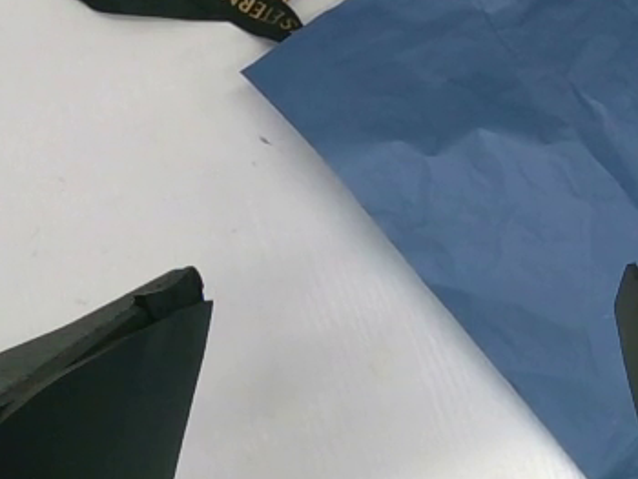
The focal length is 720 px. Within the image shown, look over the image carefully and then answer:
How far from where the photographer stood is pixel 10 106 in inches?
16.40

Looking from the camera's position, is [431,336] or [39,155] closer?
[431,336]

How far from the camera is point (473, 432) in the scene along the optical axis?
364 millimetres

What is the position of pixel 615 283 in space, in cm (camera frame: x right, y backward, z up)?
(15.0, -34.9, -2.3)

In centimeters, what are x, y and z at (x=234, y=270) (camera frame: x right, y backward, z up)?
(-4.4, -39.0, -1.6)

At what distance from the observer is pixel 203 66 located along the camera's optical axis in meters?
0.40

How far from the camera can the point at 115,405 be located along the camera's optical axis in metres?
0.11

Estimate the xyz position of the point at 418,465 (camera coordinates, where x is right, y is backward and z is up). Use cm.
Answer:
(5.1, -36.7, -11.5)

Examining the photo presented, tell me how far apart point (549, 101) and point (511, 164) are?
4.0 centimetres

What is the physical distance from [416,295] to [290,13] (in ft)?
0.55

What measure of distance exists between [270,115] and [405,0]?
0.312 ft

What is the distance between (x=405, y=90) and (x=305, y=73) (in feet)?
0.17

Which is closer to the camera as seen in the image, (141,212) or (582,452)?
(582,452)

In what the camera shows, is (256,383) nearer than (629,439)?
No

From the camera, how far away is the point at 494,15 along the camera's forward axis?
1.203 feet

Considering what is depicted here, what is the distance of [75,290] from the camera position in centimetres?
40.3

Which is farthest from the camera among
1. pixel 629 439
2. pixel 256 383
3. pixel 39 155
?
pixel 39 155

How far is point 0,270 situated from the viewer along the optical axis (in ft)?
1.35

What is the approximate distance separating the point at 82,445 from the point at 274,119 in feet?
1.00

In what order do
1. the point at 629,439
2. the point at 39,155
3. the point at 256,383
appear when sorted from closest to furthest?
the point at 629,439
the point at 256,383
the point at 39,155

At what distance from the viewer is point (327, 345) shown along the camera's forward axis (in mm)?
379

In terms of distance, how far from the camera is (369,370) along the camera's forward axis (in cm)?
37.5

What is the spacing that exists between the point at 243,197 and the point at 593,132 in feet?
0.62
